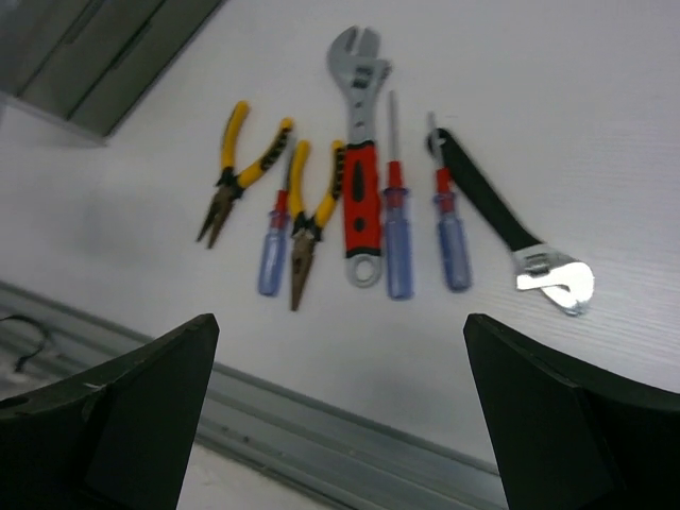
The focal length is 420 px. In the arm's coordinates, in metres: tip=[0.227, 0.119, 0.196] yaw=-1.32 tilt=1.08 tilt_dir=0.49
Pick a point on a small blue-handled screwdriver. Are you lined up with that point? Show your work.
Small blue-handled screwdriver: pixel (449, 227)
Going straight down, the gripper lands at: (447, 329)
Offset right in the image ≈ 0.009 m
Offset up in the image ≈ 0.080 m
Image right, in the arm's axes = (cos(yaw), sin(yaw)) = (cos(-1.32), sin(-1.32)) = (0.248, -0.969)
Image up, in the arm's axes = (-sin(yaw), cos(yaw)) = (0.969, 0.248)
Move = offset right × image right + offset up × image up = 0.009 × (0.248, -0.969) + 0.080 × (0.969, 0.248) = (0.080, 0.011) m
New position = tip + move = (0.227, 0.119) + (0.080, 0.011) = (0.307, 0.130) m
Length of the move = √(0.080² + 0.011²) = 0.081 m
Lined up (within 0.02 m)? 0.081 ≥ 0.02, so no
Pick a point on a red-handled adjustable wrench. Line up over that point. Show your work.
Red-handled adjustable wrench: pixel (359, 73)
Going straight down, the gripper lands at: (447, 329)
Offset right in the image ≈ -0.065 m
Offset up in the image ≈ 0.241 m
Image right, in the arm's axes = (cos(yaw), sin(yaw)) = (cos(-1.32), sin(-1.32)) = (0.248, -0.969)
Image up, in the arm's axes = (-sin(yaw), cos(yaw)) = (0.969, 0.248)
Move = offset right × image right + offset up × image up = -0.065 × (0.248, -0.969) + 0.241 × (0.969, 0.248) = (0.217, 0.123) m
New position = tip + move = (0.227, 0.119) + (0.217, 0.123) = (0.444, 0.242) m
Length of the move = √(0.217² + 0.123²) = 0.249 m
Lined up already (within 0.02 m)? 0.249 ≥ 0.02, so no
